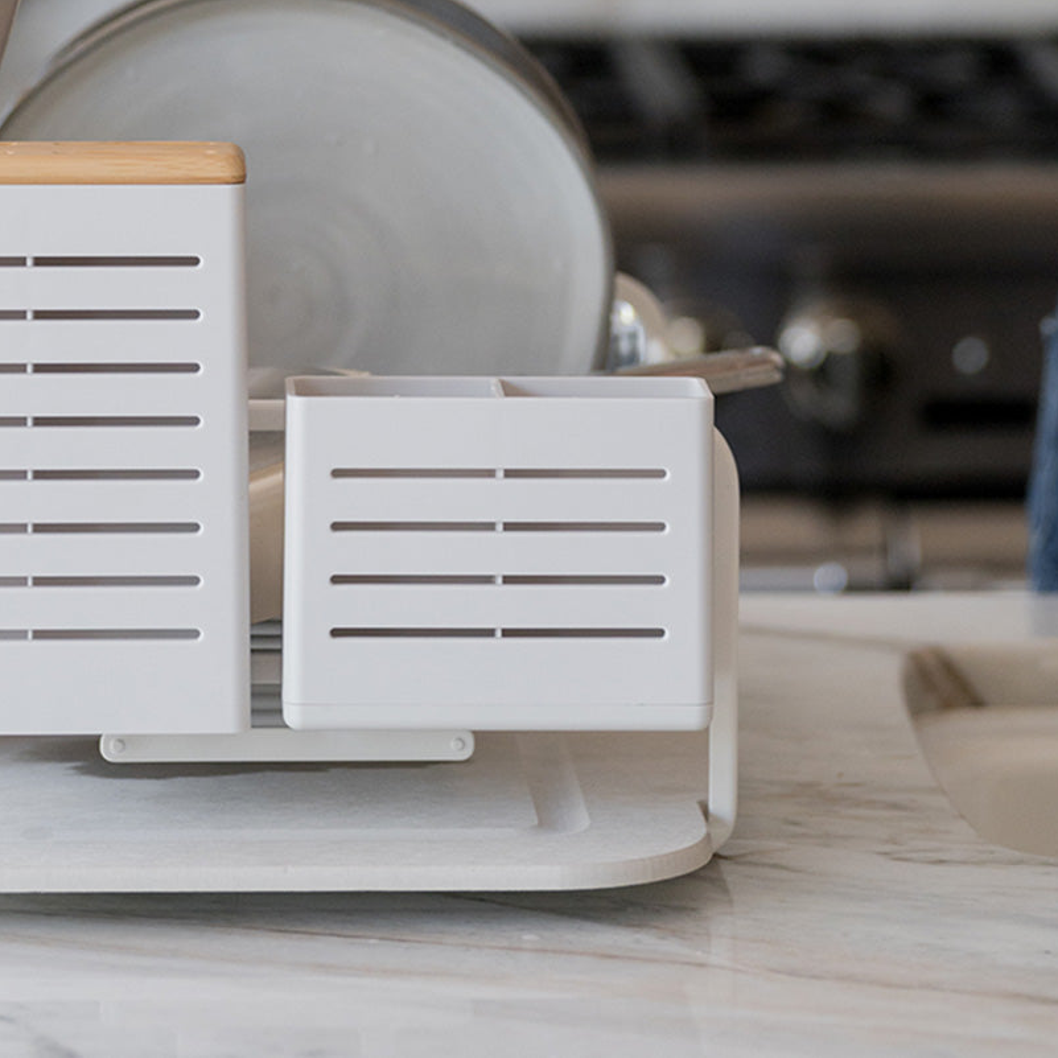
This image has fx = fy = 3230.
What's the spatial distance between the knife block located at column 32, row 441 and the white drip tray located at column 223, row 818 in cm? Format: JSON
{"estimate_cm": 17.4}
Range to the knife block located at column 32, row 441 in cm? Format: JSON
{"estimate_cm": 115.0}
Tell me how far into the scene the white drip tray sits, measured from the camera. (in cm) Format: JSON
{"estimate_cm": 121.8}
